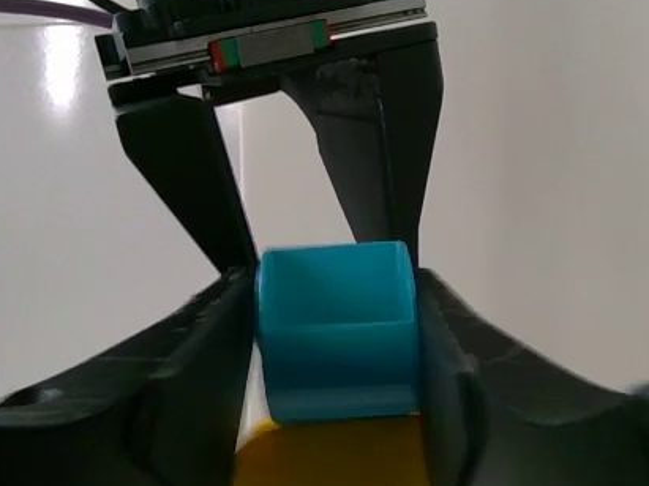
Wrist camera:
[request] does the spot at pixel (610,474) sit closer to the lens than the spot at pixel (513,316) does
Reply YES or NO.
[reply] YES.
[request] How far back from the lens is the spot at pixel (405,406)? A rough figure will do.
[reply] 12 cm.
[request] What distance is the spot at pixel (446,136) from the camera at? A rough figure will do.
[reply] 59 cm.
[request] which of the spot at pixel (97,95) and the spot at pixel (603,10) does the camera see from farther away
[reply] The spot at pixel (97,95).
